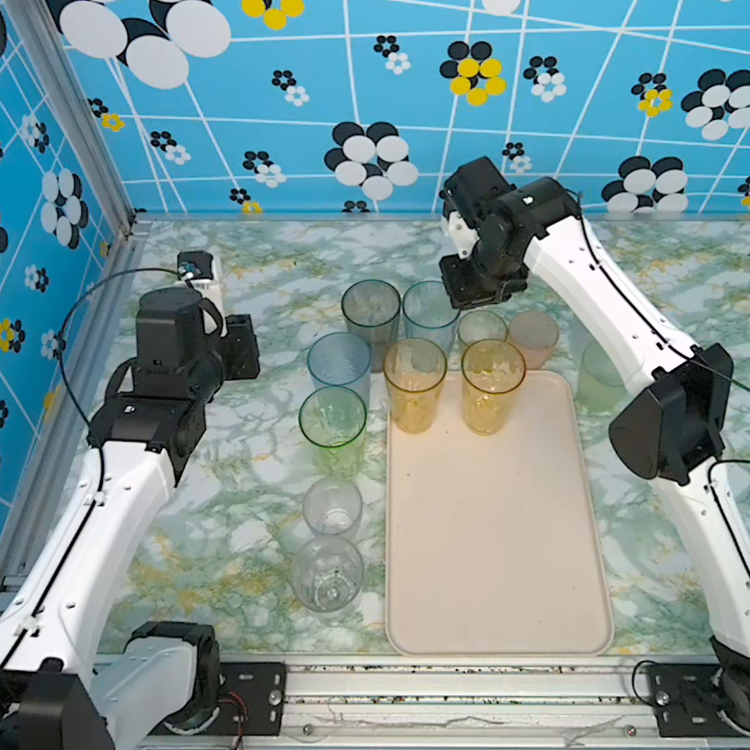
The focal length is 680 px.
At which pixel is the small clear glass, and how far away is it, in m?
(330, 505), 0.890 m
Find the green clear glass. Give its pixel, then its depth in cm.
(331, 420), 90.8 cm
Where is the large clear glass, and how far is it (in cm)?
(327, 572), 83.8 cm
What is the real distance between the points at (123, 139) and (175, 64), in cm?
18.5
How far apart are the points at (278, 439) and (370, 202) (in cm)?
48.8
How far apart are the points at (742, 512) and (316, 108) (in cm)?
85.6
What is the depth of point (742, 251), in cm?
117.1
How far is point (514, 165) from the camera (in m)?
1.196
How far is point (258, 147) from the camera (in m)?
1.164
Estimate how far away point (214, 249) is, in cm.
119.1
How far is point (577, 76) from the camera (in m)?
1.060
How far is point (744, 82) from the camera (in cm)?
105.6
